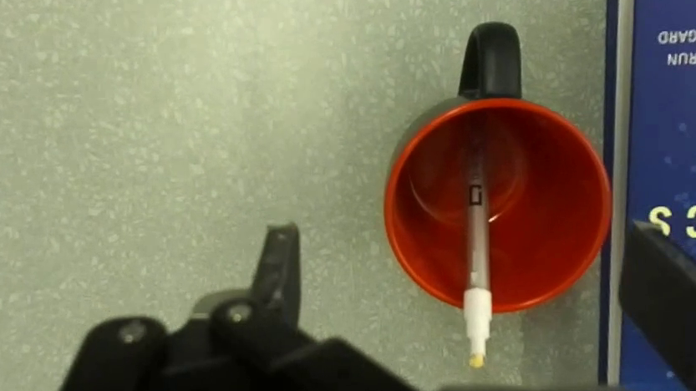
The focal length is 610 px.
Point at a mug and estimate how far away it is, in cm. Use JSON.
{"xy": [547, 178], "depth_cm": 28.1}
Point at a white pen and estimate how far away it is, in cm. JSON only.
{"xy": [476, 295], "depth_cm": 24.2}
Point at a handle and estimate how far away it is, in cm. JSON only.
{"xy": [491, 76], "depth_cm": 24.4}
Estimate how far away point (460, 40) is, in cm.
31.3
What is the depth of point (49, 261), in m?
0.350
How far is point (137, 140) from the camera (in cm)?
33.3
